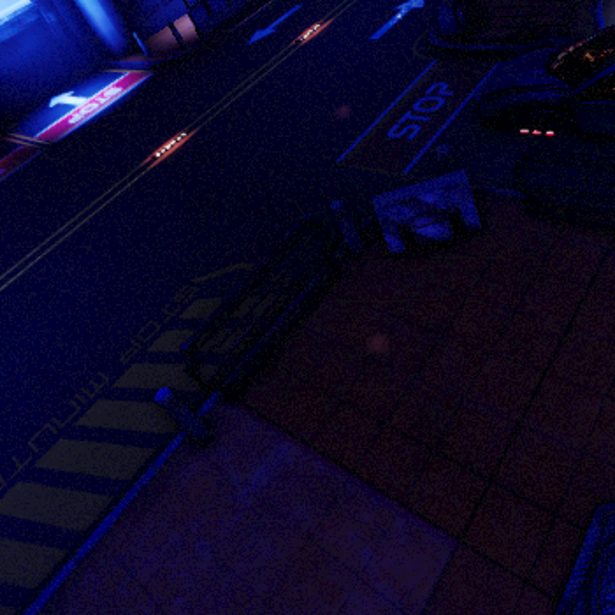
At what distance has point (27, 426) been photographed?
9960 millimetres

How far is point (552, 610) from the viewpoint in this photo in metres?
5.22

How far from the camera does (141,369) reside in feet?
31.9

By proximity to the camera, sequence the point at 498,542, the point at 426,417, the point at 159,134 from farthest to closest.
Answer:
the point at 159,134 → the point at 426,417 → the point at 498,542

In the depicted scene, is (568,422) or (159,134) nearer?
(568,422)

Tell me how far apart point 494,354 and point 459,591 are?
8.49 ft

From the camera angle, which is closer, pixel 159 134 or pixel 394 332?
pixel 394 332

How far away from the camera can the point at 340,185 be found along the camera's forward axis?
10955mm

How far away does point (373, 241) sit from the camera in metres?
9.19

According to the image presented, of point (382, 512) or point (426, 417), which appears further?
point (426, 417)

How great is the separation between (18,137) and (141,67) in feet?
16.7

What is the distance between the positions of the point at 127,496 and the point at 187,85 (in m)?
14.2

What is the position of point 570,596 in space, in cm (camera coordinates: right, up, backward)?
(230, -244, -518)

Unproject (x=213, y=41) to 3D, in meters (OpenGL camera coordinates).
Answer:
(-3.57, 10.17, -20.37)

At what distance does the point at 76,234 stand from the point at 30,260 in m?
1.15

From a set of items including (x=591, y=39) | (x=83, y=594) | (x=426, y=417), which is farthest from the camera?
(x=591, y=39)

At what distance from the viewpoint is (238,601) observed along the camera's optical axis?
6483 mm

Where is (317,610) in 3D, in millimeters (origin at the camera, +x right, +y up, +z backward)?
(138, -2866, -6090)

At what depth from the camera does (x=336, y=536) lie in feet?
21.2

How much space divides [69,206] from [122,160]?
75.9 inches

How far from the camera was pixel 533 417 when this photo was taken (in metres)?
6.30

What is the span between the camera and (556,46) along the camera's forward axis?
9031 mm

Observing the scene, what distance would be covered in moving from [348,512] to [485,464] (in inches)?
61.7
